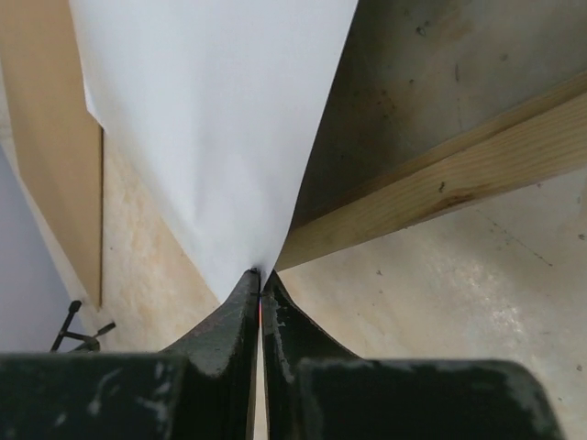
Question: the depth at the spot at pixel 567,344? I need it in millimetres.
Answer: 125 mm.

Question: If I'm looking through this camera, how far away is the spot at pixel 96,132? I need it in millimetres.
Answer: 351 mm.

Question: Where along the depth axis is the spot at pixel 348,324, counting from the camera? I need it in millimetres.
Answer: 193 mm.

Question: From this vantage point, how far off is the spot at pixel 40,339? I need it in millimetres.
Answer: 689 mm.

